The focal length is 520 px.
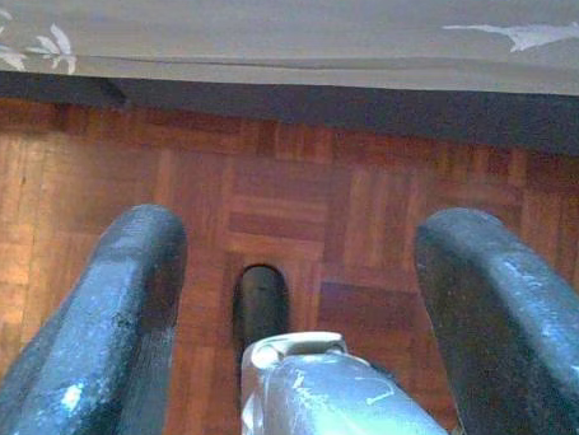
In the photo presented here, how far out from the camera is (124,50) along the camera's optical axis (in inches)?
15.68

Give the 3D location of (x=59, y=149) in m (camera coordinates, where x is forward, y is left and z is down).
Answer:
(0.679, 0.316, -0.093)

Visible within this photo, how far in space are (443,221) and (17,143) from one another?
2.343 ft

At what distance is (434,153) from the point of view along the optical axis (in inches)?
27.48

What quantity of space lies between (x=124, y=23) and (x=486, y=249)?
1.146 feet

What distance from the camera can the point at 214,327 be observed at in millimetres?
685

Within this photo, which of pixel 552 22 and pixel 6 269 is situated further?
pixel 6 269

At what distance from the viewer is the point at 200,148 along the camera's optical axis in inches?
27.10

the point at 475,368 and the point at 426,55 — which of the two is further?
the point at 426,55

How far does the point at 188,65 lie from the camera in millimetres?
412

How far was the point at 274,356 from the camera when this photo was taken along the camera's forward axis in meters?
0.39

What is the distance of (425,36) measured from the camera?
13.60 inches

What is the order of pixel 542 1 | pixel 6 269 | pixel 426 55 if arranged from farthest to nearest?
pixel 6 269 → pixel 426 55 → pixel 542 1

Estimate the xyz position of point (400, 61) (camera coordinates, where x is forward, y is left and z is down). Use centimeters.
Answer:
(38.1, -8.2, -11.7)

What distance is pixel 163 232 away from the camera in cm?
8.8

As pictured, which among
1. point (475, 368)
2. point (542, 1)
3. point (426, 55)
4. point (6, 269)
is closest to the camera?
point (475, 368)

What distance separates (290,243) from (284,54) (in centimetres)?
34.8

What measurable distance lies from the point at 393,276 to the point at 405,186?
12.3 cm

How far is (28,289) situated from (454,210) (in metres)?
0.70

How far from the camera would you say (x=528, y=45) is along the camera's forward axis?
0.36 metres

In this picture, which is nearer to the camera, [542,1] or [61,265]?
[542,1]

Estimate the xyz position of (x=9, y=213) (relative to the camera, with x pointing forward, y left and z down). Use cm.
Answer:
(67.6, 38.3, -0.6)

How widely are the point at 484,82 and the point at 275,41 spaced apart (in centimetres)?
17.4
